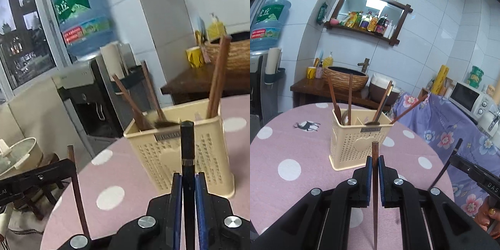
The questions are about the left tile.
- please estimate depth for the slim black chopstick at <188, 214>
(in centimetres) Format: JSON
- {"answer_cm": 11}
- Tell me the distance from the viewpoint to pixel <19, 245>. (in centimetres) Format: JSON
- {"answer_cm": 81}
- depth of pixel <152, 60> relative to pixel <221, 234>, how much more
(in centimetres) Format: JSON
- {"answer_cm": 100}
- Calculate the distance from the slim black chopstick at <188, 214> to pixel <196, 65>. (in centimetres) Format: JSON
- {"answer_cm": 115}
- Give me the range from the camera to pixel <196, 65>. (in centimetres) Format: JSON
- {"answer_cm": 114}
